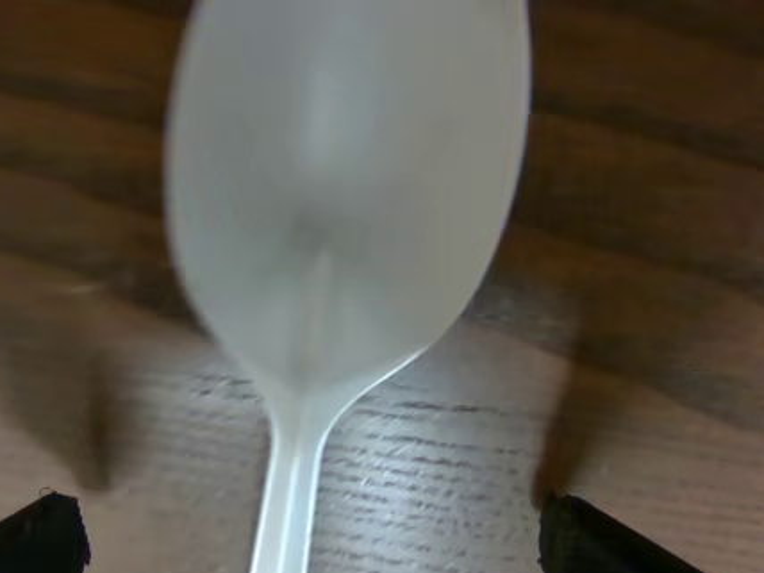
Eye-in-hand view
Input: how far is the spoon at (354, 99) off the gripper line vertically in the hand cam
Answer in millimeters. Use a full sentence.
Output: The gripper's vertical error to the spoon at (354, 99), expressed in its own frame, is 66 mm up.
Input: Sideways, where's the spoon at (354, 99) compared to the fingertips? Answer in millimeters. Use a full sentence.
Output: With respect to the gripper tips, the lateral displacement of the spoon at (354, 99) is 7 mm right.
